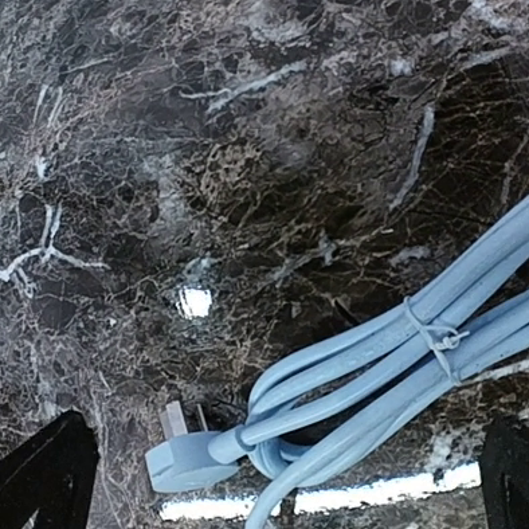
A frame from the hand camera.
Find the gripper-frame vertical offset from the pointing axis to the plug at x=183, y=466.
Down by 2.5 in.
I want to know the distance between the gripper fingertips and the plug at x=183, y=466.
3.3 in.
